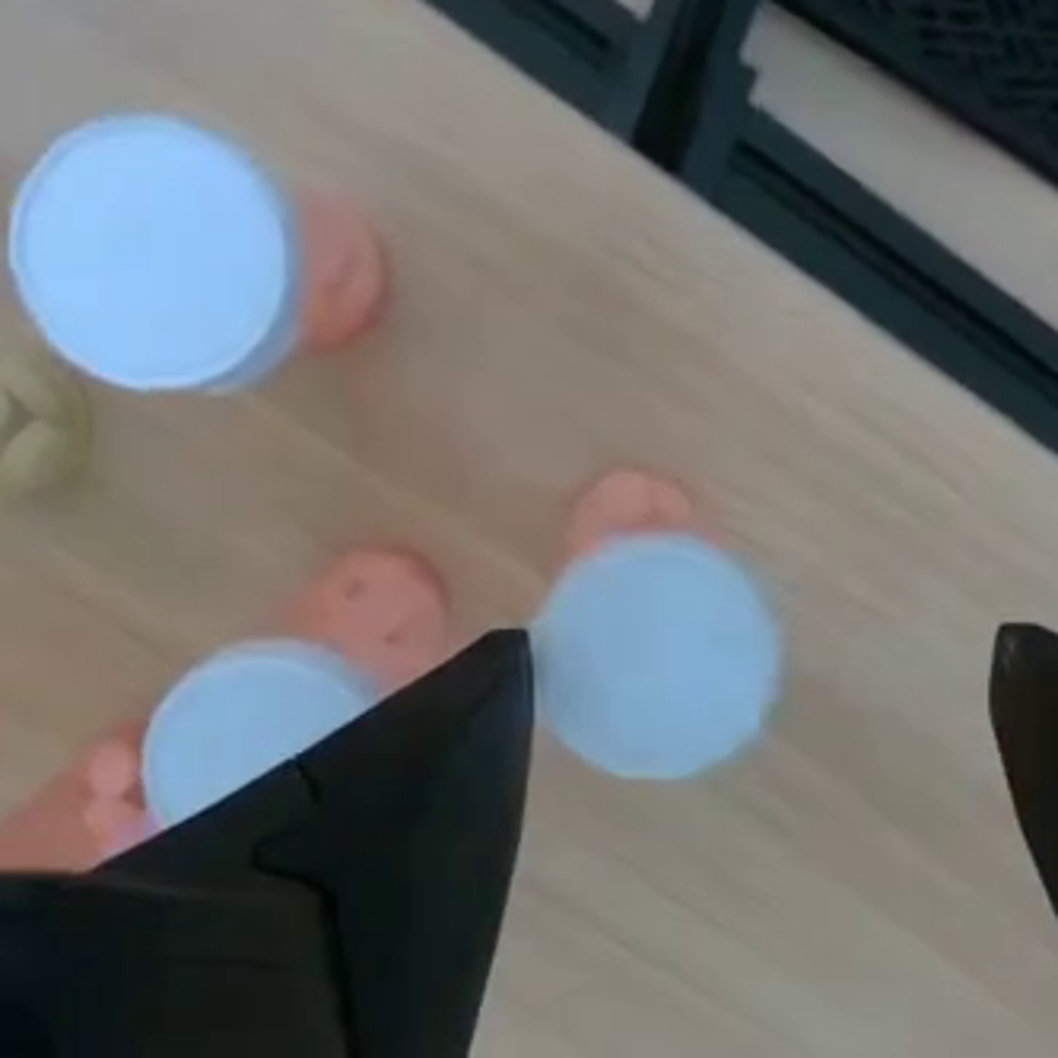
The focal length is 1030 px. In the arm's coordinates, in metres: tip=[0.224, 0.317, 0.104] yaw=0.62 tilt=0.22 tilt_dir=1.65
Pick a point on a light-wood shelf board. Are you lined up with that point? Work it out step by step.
Light-wood shelf board: pixel (976, 459)
Going straight down, the gripper lands at: (756, 665)
Error right in the picture ≈ 0.050 m
Error up in the picture ≈ 0.015 m
Picture right, in the arm's axes = (cos(yaw), sin(yaw)) = (cos(0.62), sin(0.62)) = (0.814, 0.581)
Picture up, in the arm's axes = (-sin(yaw), cos(yaw)) = (-0.581, 0.814)
Move = error right × picture right + error up × picture up = 0.050 × (0.814, 0.581) + 0.015 × (-0.581, 0.814) = (0.032, 0.041) m
Goal = tip + move = (0.224, 0.317) + (0.032, 0.041) = (0.256, 0.358) m
Distance to move = √(0.032² + 0.041²) = 0.052 m
Lined up (within 0.02 m)? 0.052 ≥ 0.02, so no
